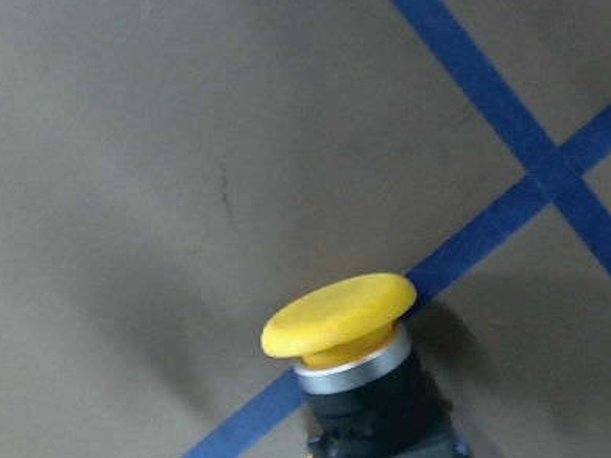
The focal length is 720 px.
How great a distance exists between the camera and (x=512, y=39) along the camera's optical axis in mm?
182

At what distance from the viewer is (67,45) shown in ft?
0.630

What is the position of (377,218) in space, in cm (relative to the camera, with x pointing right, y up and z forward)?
(1.9, 0.3, 19.0)

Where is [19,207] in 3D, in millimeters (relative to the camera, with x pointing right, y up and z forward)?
(-75, 5, 197)

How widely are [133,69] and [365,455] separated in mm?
114

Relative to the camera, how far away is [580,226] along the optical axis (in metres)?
0.185

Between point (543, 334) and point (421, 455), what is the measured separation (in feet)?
0.164

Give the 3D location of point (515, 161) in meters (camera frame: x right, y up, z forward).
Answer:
(0.055, 0.018, 0.185)

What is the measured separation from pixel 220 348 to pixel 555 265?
0.304ft

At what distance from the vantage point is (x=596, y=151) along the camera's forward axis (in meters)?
0.183

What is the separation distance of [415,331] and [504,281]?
0.027 meters

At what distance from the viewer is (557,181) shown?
0.185 m

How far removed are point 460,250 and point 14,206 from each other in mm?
119

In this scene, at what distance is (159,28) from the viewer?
0.622 feet

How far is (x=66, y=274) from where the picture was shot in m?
0.198

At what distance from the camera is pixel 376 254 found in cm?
19.1

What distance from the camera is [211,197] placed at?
0.193 metres

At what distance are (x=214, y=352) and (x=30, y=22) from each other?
0.321 feet
